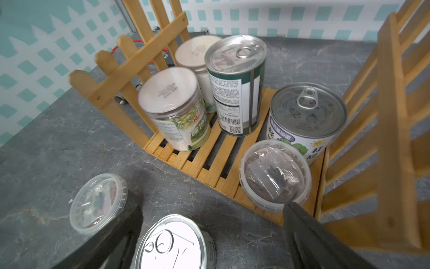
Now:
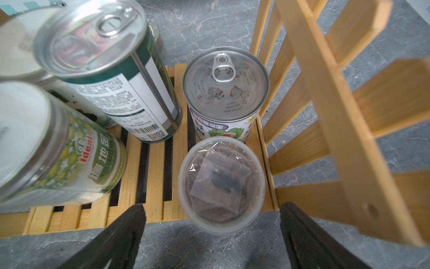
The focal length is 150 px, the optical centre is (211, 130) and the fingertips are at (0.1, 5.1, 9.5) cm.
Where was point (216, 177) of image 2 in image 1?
[271, 170]
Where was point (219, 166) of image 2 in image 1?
[277, 163]
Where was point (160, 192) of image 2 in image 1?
[220, 169]
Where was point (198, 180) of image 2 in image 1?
[257, 162]
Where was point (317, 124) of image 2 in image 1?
[377, 163]
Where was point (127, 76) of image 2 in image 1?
[242, 81]
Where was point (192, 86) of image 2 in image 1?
[278, 103]
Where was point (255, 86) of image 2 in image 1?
[331, 120]
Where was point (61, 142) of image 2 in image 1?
[192, 104]
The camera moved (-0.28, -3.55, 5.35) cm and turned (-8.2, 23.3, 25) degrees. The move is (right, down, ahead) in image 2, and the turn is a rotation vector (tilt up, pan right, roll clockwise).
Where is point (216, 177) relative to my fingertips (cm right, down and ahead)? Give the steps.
Match in image 1: (271, 170)
Lens distortion: small
With the camera's turn undone = (271, 170) rotated by (8.2, -23.3, -25) degrees = (214, 132)
Disparity in y = 132 - 177 = -45 px
Pixels from centre = 132 - 130 = 2 px
Depth = (focal length × move down - pixels from centre × move ahead) / disparity = (150 × (-3.55) - 2 × 5.35) / (-45) = (-532.5 - 10.7) / (-45) = -543.2 / (-45) = 12.1 cm
Right of the camera ≈ 0.4 cm
Down from the camera ≈ 3.5 cm
Offset = (right, down, depth) - fingertips = (0.4, 3.5, 12.1) - (0.1, 5.1, 9.5) = (0.3, -1.6, 2.6) cm
Between the fingers? no
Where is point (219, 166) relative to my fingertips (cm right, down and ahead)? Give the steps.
Match in image 1: (277, 163)
Lens distortion: small
With the camera's turn undone = (277, 163) rotated by (8.2, -23.3, -25) degrees = (216, 124)
Disparity in y = 124 - 166 = -42 px
Pixels from centre = 124 - 130 = -6 px
Depth = (focal length × move down - pixels from centre × move ahead) / disparity = (150 × (-3.55) - (-6) × 5.35) / (-42) = (-532.5 - (-32.1)) / (-42) = -500.4 / (-42) = 11.9 cm
Right of the camera ≈ 0.6 cm
Down from the camera ≈ 2.7 cm
Offset = (right, down, depth) - fingertips = (0.6, 2.7, 11.9) - (0.1, 5.1, 9.5) = (0.5, -2.4, 2.4) cm
Between the fingers? no
